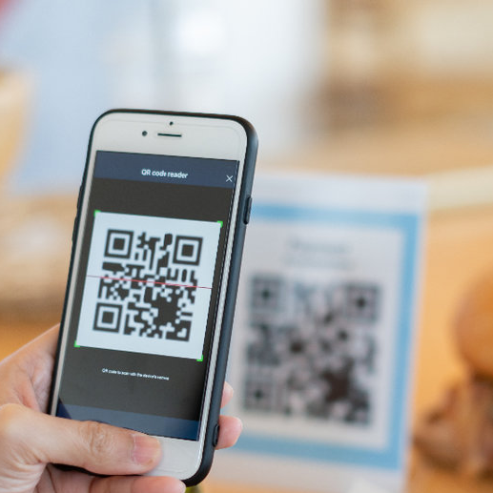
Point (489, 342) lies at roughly 32.9 inches from the camera.
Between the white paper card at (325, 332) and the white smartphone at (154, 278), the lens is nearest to the white smartphone.
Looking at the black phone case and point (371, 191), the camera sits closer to the black phone case.
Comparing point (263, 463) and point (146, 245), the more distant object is point (263, 463).
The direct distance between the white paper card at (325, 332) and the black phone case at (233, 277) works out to 6.8 inches.
